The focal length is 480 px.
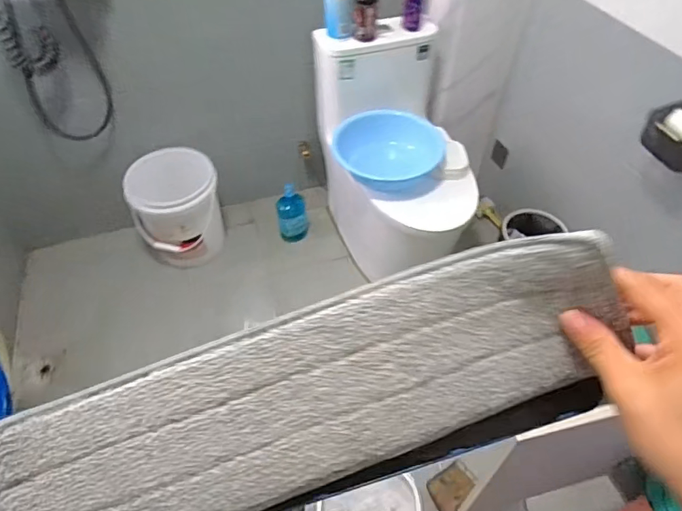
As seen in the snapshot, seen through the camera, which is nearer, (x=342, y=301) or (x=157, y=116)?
(x=342, y=301)

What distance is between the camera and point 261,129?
1.645 m

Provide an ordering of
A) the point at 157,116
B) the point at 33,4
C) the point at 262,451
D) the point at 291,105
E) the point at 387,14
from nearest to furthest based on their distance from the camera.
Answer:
the point at 262,451, the point at 33,4, the point at 387,14, the point at 157,116, the point at 291,105

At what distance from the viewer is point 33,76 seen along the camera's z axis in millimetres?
1211

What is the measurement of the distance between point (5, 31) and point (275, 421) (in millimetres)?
1329

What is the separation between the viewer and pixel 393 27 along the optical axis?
136.3 cm

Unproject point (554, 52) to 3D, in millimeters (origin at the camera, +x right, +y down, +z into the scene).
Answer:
(608, -581, 1359)

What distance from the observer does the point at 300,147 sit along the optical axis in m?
1.725

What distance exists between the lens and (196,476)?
0.294 meters

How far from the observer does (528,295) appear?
30.6 cm

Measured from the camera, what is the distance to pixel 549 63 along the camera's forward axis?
1390mm

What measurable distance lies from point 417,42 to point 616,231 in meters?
0.814

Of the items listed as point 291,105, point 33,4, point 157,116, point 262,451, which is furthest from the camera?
point 291,105

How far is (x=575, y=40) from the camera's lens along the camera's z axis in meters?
1.271

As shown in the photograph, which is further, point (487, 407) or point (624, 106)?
point (624, 106)

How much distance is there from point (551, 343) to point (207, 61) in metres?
1.423

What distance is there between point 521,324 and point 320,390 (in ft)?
0.452

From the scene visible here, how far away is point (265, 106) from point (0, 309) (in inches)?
41.86

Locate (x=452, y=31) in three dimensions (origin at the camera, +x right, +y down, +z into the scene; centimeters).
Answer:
(33.9, -68.1, 144.8)

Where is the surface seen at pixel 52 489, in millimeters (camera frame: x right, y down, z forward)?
(-175, 141, 289)

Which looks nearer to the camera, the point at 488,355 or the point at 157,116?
the point at 488,355

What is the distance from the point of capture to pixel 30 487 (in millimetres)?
288

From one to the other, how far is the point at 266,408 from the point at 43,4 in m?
1.269
